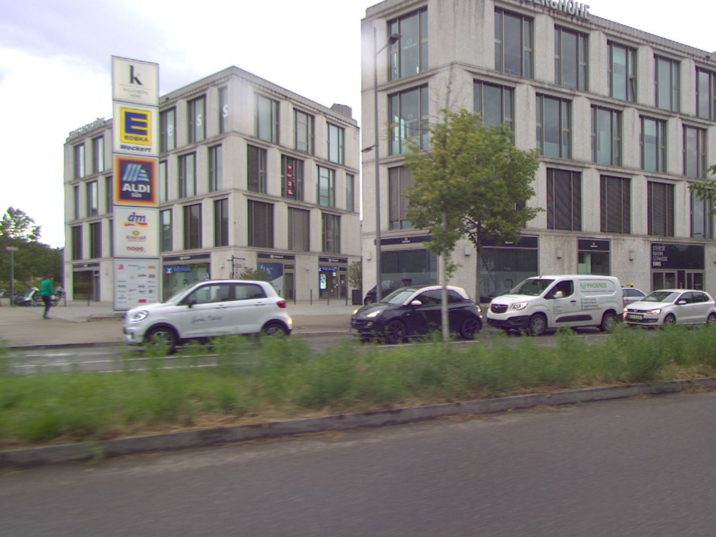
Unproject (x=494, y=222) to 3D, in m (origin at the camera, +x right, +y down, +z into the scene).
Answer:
(4.80, -1.55, 18.26)

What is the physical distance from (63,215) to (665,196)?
56.3 meters

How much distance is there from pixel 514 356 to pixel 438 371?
41.2 inches

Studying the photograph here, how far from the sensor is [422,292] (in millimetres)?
14368

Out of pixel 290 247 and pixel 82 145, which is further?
pixel 82 145

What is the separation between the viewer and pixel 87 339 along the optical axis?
13.3m

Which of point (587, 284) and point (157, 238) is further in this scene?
point (157, 238)

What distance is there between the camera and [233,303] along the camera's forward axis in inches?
475

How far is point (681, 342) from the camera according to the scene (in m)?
9.96

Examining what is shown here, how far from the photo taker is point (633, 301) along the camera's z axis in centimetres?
1842

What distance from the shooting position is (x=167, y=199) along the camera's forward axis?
146 ft

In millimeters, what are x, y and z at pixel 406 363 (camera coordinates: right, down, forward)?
(668, 1248, 7153)

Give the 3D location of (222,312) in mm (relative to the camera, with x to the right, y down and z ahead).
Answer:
(-2975, 949, 11966)

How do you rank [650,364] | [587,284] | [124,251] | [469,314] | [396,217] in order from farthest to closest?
[396,217]
[124,251]
[587,284]
[469,314]
[650,364]

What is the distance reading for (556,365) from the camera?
7.00m

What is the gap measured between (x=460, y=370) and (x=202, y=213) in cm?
3726

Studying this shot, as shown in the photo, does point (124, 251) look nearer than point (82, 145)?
Yes

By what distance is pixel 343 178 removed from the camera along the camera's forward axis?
49406 millimetres

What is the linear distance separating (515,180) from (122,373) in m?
14.6

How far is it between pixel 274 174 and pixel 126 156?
2127 cm

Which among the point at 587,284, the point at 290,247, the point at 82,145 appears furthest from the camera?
the point at 82,145

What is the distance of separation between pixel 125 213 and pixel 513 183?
1486 centimetres

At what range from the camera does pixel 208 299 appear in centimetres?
1188
